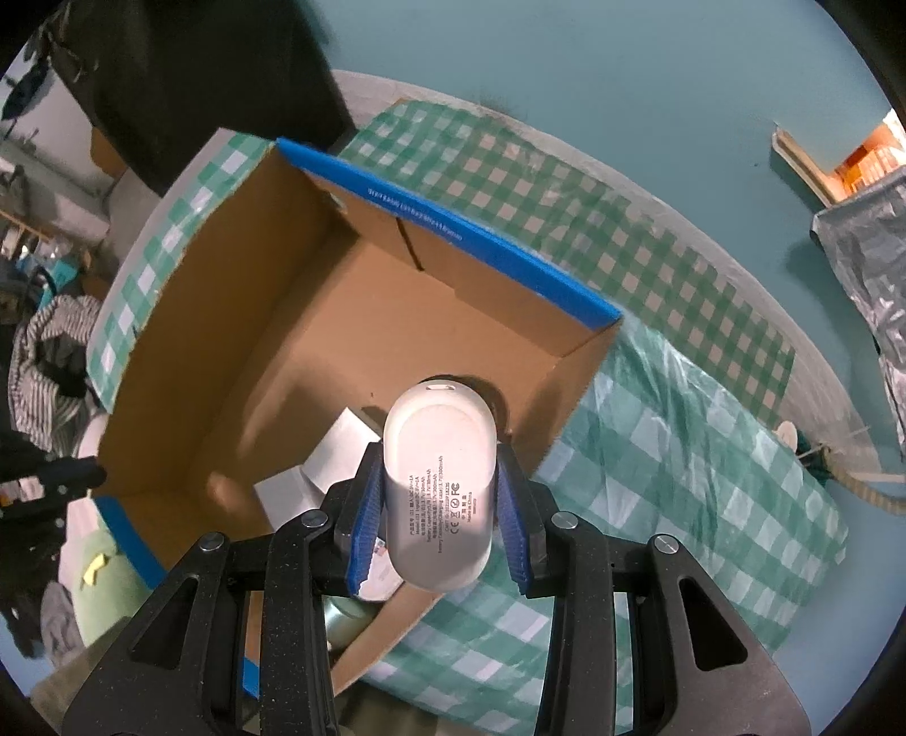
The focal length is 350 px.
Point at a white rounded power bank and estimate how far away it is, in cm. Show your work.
Position in the image: (439, 430)
Edge pixels: (386, 485), (492, 485)
Apparent size = 492 - 386 = 106 px
Physical size ≈ 3.3 cm
Distance = focal length × physical size / apparent size = 350 × 3.3 / 106 = 10.9 cm
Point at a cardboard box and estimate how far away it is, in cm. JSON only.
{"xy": [325, 290], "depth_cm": 26.7}
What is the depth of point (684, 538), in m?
0.207
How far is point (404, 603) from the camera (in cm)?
16.5
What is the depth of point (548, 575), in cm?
6.4
